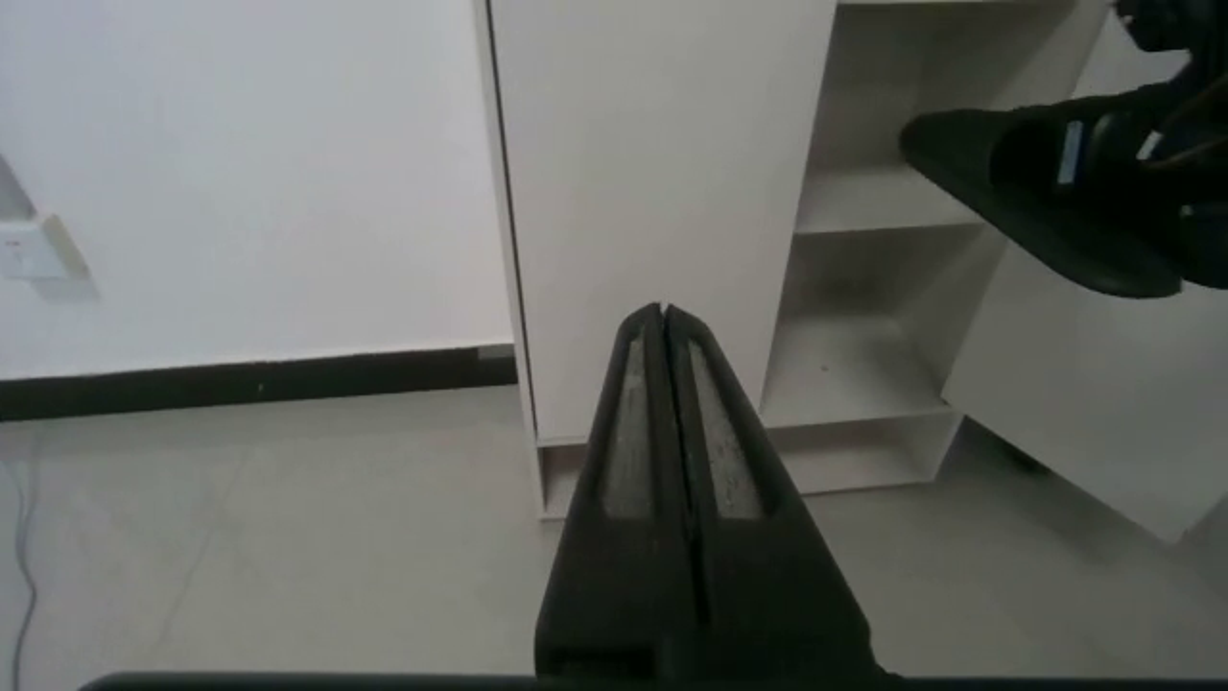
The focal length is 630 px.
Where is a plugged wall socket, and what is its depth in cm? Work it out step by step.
Pixel: (41, 256)
Endpoints: (43, 215), (43, 279)
Size in pixels = 279 − 215 = 64 px
Real size ≈ 8.1 cm
Distance from the camera = focal length × real size / size in pixels = 630 × 8.1 / 64 = 79.7 cm
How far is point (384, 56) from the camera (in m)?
0.704
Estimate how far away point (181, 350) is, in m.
0.876
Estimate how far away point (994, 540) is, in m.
0.793
